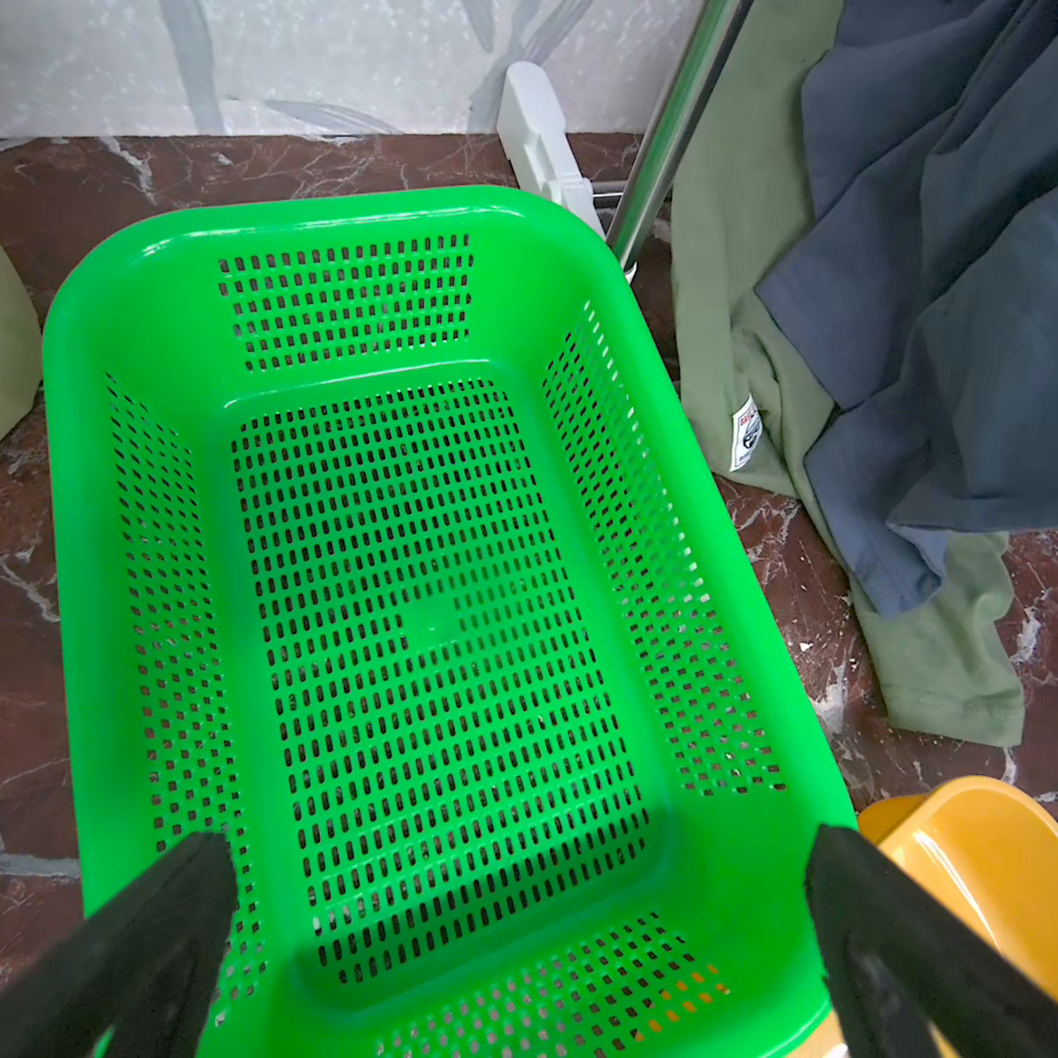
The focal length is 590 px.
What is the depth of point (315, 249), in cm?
29.9
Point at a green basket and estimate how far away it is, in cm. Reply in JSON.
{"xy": [425, 651], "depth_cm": 31.6}
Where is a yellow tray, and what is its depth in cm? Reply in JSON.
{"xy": [972, 839], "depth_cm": 31.7}
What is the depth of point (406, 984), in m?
0.264
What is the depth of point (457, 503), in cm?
34.9
